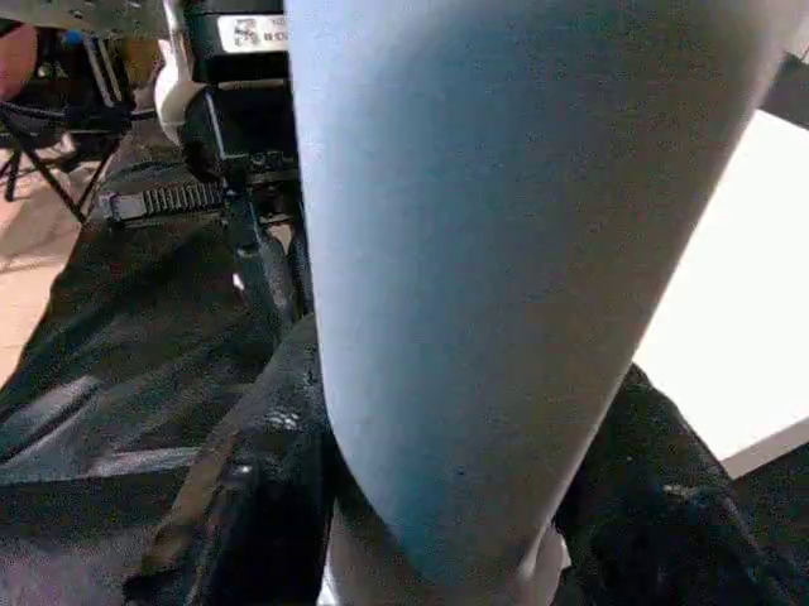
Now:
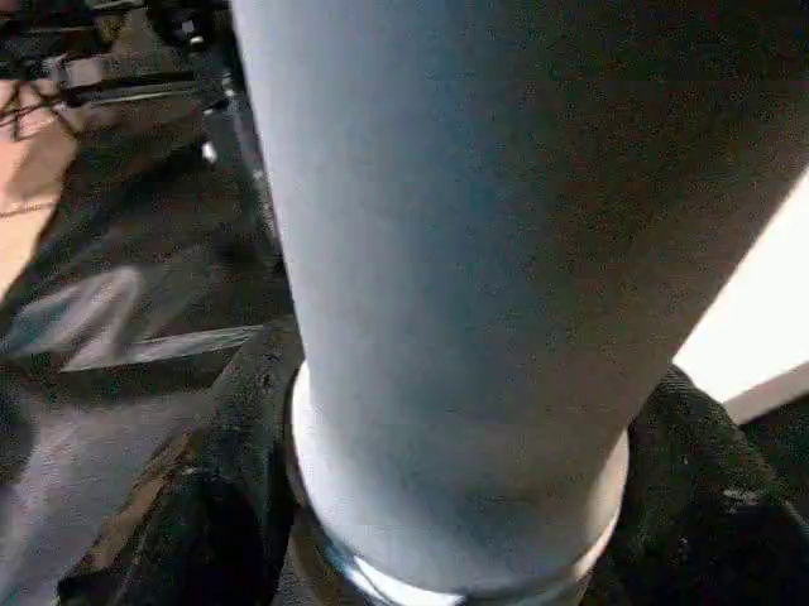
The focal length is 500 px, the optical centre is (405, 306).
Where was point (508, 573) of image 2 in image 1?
out of view
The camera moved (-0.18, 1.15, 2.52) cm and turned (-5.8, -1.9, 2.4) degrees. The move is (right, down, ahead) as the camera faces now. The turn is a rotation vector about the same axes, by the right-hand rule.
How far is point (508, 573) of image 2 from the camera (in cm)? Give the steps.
Match in image 1: out of view, so can't triangulate
Depth ≈ 7.3 cm
